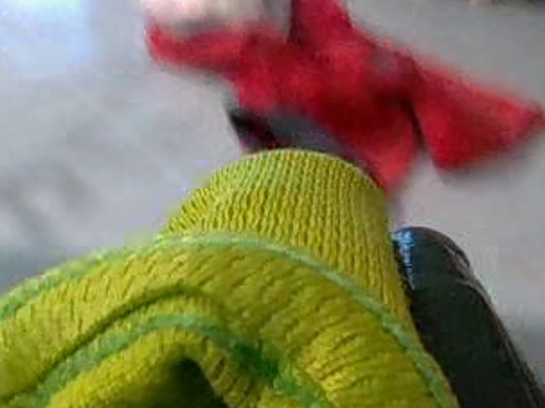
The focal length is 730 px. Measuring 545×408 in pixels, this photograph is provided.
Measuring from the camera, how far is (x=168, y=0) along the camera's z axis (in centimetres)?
57.1

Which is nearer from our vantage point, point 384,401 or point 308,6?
point 384,401

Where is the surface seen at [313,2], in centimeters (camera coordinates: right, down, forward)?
(3.3, -16.2, 58.3)

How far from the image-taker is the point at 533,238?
0.361 meters

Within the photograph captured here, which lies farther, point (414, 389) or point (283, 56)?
point (283, 56)

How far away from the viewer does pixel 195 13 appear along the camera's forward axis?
0.561m

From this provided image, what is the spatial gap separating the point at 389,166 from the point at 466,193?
0.046 metres

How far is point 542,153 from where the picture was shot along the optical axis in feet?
1.528

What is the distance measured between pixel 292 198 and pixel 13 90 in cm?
44.7

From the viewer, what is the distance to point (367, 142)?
428 millimetres

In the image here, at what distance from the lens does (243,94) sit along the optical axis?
51.0cm

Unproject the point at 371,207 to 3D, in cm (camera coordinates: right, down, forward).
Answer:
(1.1, 0.0, 8.1)

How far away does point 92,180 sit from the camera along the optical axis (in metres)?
0.369

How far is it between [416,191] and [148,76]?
23.6 cm

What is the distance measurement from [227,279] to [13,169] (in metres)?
0.342

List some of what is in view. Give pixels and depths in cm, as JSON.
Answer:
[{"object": "green knit", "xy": [245, 310], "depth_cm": 5.4}]

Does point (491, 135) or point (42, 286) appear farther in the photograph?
point (491, 135)

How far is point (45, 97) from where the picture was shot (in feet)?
1.547
